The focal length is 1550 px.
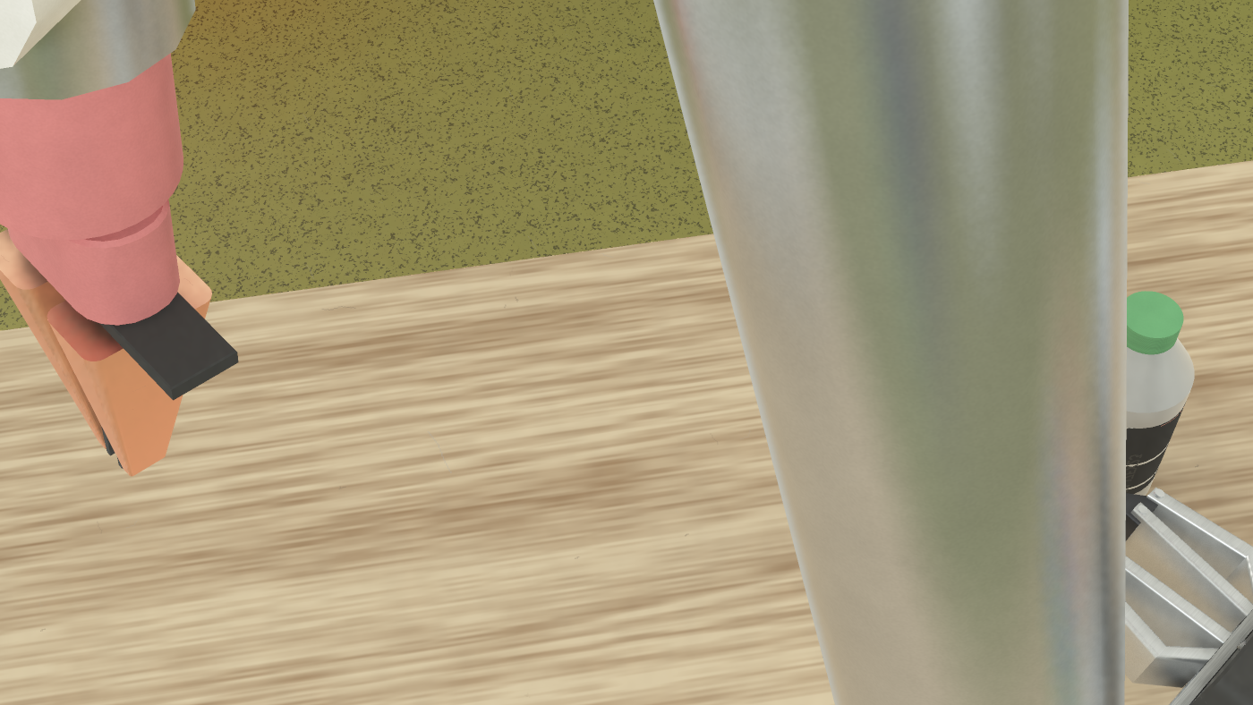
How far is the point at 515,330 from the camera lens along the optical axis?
0.944 meters

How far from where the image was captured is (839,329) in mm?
268

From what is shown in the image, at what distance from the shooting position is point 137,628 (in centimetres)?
82.8

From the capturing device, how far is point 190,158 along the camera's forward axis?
2014 millimetres

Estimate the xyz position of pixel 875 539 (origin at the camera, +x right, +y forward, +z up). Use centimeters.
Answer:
(5.0, 31.2, -3.8)

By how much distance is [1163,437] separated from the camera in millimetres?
799

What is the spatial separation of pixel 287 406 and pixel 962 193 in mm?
721

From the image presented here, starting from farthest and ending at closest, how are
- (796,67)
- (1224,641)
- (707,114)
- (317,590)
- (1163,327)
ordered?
(317,590) → (1163,327) → (1224,641) → (707,114) → (796,67)

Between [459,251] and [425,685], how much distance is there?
1139 millimetres

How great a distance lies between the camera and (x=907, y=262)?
250 mm

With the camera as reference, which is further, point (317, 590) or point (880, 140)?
point (317, 590)

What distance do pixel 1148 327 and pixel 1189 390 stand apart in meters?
0.050

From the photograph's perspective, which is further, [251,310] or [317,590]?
[251,310]

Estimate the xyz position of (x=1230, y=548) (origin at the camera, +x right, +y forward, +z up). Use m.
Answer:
(0.263, 0.677, -0.086)

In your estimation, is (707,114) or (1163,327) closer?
(707,114)

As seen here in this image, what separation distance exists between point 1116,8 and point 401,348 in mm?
732

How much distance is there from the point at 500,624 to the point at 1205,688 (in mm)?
358

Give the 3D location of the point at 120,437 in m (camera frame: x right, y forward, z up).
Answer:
(-0.168, 0.514, -0.028)

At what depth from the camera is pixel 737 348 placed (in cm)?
92.9

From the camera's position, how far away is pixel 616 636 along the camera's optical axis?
32.04 inches

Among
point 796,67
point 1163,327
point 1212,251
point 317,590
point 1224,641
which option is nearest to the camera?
point 796,67

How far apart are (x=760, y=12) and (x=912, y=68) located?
2.3cm

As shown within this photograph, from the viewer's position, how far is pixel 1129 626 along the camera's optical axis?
63.5 centimetres
